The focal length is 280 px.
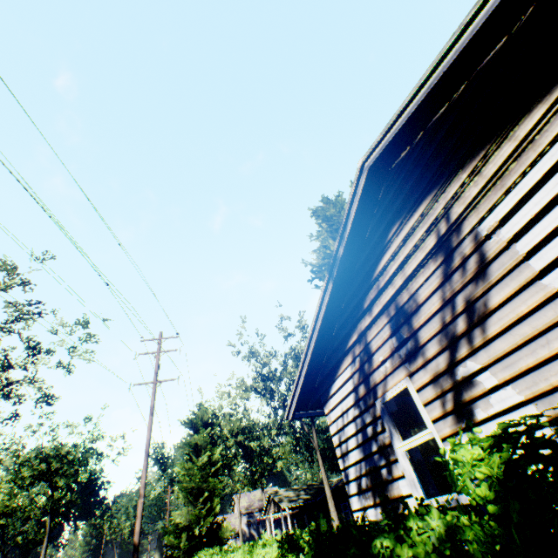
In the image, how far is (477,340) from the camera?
3482 mm

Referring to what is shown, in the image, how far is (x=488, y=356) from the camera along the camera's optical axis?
132 inches

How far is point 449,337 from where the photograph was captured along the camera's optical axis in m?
3.85

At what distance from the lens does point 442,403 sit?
12.8 feet

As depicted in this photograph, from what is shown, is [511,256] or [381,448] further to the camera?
[381,448]

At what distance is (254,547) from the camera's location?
791cm

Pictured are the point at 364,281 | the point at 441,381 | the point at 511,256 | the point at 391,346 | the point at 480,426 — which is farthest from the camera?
the point at 364,281

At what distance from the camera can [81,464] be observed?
43750mm

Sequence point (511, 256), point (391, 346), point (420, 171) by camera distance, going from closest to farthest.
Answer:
point (511, 256), point (420, 171), point (391, 346)

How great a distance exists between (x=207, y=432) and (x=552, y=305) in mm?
38145

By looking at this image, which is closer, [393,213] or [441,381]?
[441,381]

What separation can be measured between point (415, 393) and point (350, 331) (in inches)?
78.0

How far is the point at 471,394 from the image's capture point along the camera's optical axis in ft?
11.5

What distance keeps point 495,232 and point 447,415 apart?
8.15 feet

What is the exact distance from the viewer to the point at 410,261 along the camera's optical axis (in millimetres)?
4594

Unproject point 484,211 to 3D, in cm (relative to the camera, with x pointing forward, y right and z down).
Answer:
(349, 257, -85)

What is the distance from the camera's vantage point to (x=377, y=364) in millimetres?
5227

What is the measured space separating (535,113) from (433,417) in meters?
3.94

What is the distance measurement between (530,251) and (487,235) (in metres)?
0.51

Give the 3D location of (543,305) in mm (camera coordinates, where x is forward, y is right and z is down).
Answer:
(2863, 2716, 273)

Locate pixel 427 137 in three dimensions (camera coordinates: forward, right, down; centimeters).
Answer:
(440, 234, -223)

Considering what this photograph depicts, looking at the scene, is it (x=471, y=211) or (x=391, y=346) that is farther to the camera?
(x=391, y=346)

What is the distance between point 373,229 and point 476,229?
6.91ft
